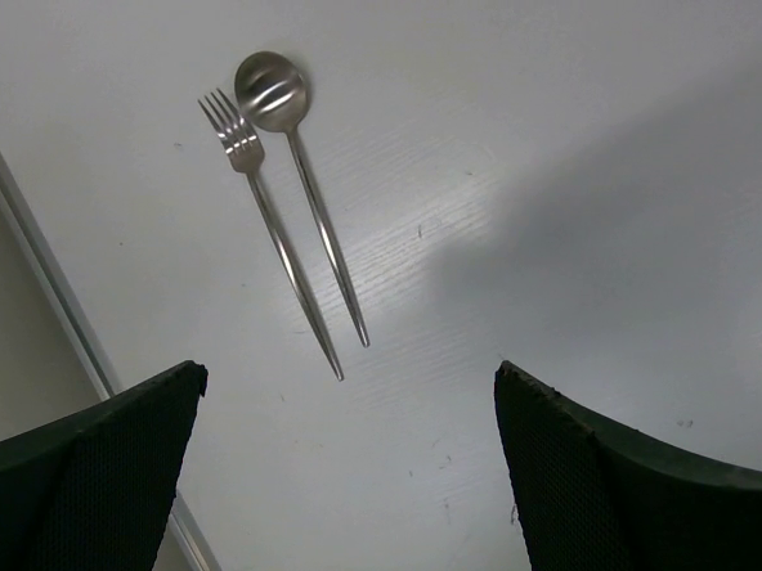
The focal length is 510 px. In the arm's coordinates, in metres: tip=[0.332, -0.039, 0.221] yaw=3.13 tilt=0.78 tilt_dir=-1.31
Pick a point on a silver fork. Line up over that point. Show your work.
Silver fork: pixel (237, 134)
Where the gripper would land: (436, 297)
Offset right in the image ≈ -0.144 m
Offset up in the image ≈ 0.114 m
Image right, in the arm's axes = (cos(yaw), sin(yaw)) = (cos(3.13), sin(3.13)) = (-1.000, 0.012)
Image up, in the arm's axes = (-sin(yaw), cos(yaw)) = (-0.012, -1.000)
Move = offset right · image right + offset up · image up = -0.144 · (-1.000, 0.012) + 0.114 · (-0.012, -1.000) = (0.143, -0.116) m
Target = tip + move = (0.332, -0.039) + (0.143, -0.116) = (0.475, -0.155) m
Distance to move = √(0.143² + (-0.116)²) = 0.184 m
Lined up to begin with (within 0.02 m)? 0.184 ≥ 0.02, so no
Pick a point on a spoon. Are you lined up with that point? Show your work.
Spoon: pixel (270, 89)
Where the gripper would land: (436, 297)
Offset right in the image ≈ -0.111 m
Offset up in the image ≈ 0.139 m
Image right, in the arm's axes = (cos(yaw), sin(yaw)) = (cos(3.13), sin(3.13)) = (-1.000, 0.012)
Image up, in the arm's axes = (-sin(yaw), cos(yaw)) = (-0.012, -1.000)
Move = offset right · image right + offset up · image up = -0.111 · (-1.000, 0.012) + 0.139 · (-0.012, -1.000) = (0.109, -0.140) m
Target = tip + move = (0.332, -0.039) + (0.109, -0.140) = (0.441, -0.179) m
Distance to move = √(0.109² + (-0.140)²) = 0.177 m
Lined up (within 0.02 m)? 0.177 ≥ 0.02, so no
